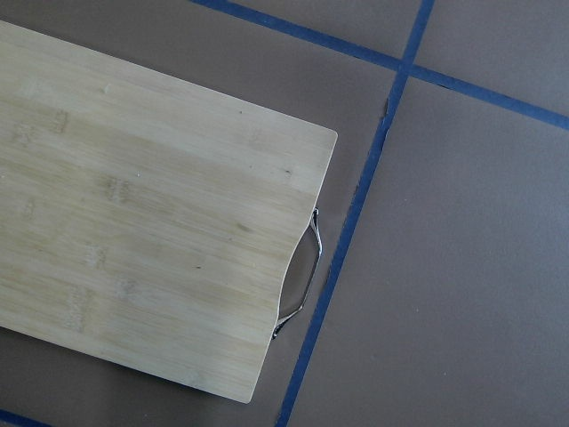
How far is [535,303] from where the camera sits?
355 millimetres

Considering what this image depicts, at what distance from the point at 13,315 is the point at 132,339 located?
0.099 m

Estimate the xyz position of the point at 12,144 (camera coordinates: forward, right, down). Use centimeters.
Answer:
(32.9, -21.9, -5.4)

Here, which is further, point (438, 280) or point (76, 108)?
point (438, 280)

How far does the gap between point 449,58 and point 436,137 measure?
0.066 meters

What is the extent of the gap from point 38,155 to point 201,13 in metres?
0.175

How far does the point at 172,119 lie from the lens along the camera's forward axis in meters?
0.331

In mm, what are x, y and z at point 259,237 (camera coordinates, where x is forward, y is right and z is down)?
(335, -22, 20)

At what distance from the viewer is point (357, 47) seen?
34.1 centimetres

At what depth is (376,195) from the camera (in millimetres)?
348

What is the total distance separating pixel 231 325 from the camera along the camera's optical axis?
33.9cm

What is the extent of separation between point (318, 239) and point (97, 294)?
18.7 cm

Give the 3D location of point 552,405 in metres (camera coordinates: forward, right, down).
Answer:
(0.360, 0.235, 0.170)

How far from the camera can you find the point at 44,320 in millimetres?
337

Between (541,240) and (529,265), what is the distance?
0.024 metres

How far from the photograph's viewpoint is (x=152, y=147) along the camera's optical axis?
1.085 ft

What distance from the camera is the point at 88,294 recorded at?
0.335m

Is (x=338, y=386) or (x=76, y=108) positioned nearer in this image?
(x=76, y=108)

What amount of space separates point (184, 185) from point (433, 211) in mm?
209

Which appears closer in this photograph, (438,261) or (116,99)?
(116,99)

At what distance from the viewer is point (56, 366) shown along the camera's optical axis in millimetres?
348
